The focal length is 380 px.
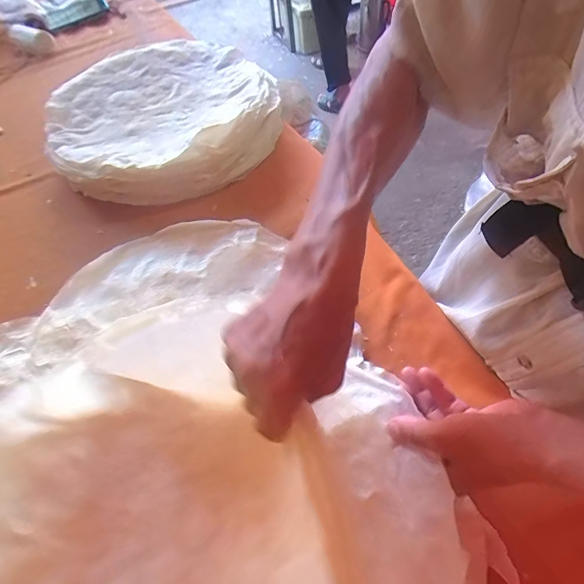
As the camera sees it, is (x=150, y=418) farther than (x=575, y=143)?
Yes

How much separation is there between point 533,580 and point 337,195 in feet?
1.132

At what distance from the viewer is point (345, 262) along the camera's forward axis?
262 mm

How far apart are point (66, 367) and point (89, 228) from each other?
24.4 cm

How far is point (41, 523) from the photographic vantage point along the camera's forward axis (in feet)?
0.989

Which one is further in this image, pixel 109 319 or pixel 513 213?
pixel 109 319

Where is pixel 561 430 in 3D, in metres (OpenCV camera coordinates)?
(0.185, 0.095, 0.257)

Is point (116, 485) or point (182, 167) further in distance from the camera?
point (182, 167)

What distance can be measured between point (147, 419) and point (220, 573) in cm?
14.9

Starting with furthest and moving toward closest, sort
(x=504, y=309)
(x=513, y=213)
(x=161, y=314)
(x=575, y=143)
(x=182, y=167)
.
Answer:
(x=182, y=167), (x=161, y=314), (x=504, y=309), (x=513, y=213), (x=575, y=143)

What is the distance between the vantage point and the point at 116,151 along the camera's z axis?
0.577 metres

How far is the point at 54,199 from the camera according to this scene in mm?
611

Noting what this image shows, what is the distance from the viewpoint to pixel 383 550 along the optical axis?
0.296 metres

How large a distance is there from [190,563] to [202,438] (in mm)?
97

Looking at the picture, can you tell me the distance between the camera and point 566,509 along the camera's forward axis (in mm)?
323

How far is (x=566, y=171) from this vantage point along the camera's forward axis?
0.683ft

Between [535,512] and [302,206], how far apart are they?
0.439m

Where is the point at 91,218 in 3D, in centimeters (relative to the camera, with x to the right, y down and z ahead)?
(-30.4, -11.1, 57.0)

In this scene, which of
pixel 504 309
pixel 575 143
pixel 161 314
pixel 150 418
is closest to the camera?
pixel 575 143

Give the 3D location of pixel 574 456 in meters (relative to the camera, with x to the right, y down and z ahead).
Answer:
(0.180, 0.105, 0.240)

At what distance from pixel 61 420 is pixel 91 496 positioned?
0.074m

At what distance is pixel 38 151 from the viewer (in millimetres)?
701

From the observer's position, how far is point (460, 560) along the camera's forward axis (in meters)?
0.267
